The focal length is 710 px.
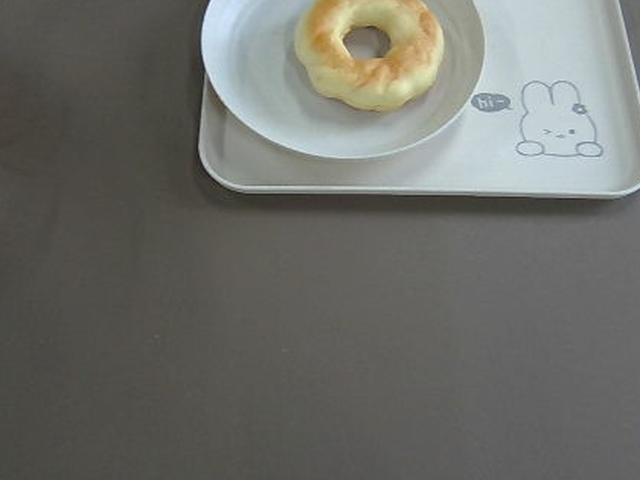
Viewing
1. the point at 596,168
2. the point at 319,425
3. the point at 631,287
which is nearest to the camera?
the point at 319,425

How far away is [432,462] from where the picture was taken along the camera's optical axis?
0.411 metres

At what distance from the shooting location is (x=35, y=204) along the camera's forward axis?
1.552 feet

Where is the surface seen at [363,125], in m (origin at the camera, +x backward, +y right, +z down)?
(-0.493, 0.030, -0.080)

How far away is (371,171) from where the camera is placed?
1.584 ft

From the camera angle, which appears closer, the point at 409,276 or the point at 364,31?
the point at 409,276

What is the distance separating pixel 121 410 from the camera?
420 mm

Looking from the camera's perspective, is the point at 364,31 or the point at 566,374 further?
the point at 364,31

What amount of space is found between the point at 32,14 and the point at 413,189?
0.319m

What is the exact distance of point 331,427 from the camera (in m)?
0.418

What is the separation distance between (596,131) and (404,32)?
0.503ft

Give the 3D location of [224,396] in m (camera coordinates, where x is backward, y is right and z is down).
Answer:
(-0.424, -0.056, 0.093)

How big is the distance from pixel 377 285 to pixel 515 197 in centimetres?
11.6

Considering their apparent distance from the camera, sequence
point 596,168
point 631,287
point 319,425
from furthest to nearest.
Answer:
point 596,168
point 631,287
point 319,425

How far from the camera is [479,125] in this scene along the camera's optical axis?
19.68 inches

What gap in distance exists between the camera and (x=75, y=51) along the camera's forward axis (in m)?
0.523

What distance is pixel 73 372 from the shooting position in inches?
16.89

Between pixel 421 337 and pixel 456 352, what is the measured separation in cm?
2.3

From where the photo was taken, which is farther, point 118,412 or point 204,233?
point 204,233

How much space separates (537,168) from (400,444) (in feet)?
0.689

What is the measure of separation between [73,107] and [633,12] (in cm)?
43.0

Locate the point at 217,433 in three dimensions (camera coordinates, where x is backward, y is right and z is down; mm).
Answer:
(-416, -60, 112)

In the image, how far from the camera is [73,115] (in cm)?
50.1
